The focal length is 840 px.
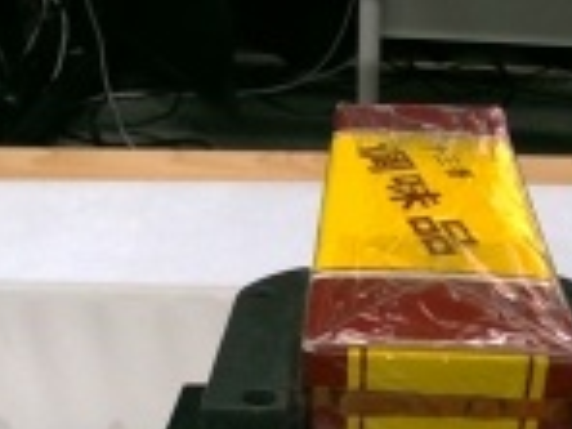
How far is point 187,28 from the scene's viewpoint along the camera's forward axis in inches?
71.67

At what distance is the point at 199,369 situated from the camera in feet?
0.60

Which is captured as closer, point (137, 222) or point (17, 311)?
point (17, 311)

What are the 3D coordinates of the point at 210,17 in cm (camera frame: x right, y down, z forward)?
(-14.8, -39.1, 175.8)

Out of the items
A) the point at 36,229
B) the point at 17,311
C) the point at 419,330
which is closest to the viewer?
the point at 419,330

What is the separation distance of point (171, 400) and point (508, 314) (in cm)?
12.2

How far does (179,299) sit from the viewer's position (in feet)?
0.58

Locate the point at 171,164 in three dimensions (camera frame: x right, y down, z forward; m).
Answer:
(-0.058, -0.025, 0.442)

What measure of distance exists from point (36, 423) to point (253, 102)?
1.86m

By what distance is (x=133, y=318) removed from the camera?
179 mm

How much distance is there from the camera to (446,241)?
0.300ft

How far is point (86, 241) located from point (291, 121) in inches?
62.79

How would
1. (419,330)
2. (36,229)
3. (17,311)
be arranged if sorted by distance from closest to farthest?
(419,330) → (17,311) → (36,229)

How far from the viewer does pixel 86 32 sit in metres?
1.98

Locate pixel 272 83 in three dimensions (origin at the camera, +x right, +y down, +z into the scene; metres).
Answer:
(-0.028, -0.303, 2.028)

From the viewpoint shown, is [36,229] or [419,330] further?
[36,229]

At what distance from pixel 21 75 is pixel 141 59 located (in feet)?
0.88

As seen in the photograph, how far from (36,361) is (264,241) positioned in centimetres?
17.3

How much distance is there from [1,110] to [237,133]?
487 mm

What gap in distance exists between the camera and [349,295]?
0.271 ft

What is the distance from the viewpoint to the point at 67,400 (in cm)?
18.9

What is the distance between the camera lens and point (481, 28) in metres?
1.64
